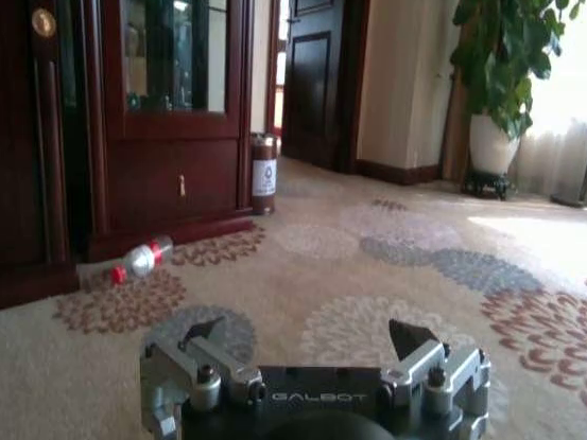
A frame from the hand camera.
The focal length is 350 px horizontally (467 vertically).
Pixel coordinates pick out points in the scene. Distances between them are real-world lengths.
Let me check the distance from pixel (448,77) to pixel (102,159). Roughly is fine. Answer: 2.56 metres
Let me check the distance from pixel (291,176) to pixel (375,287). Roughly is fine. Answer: 1.48 metres
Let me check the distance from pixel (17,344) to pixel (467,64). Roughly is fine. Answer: 2.66 metres
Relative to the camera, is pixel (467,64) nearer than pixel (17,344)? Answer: no
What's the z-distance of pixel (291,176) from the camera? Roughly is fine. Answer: 2.44 metres
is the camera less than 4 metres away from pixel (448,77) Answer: yes
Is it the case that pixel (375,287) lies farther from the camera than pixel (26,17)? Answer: yes
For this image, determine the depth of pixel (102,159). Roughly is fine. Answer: 1.01 metres
